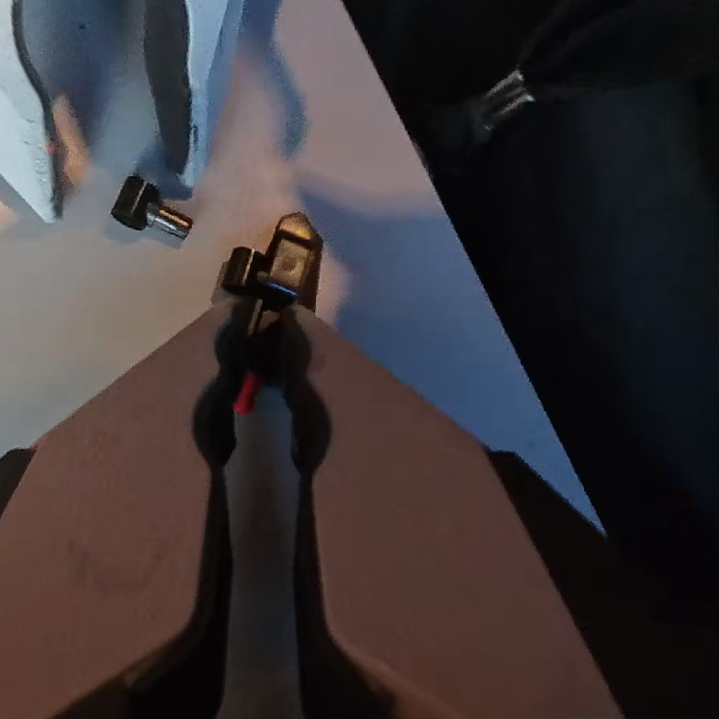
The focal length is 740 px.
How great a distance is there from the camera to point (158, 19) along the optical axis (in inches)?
5.14

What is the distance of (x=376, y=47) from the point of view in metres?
0.206

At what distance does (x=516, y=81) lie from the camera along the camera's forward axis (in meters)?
0.167

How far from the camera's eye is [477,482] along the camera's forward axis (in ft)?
0.303

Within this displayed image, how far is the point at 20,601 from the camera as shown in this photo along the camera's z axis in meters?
0.070

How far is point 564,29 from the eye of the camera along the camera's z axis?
0.157 m

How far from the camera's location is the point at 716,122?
0.473 feet
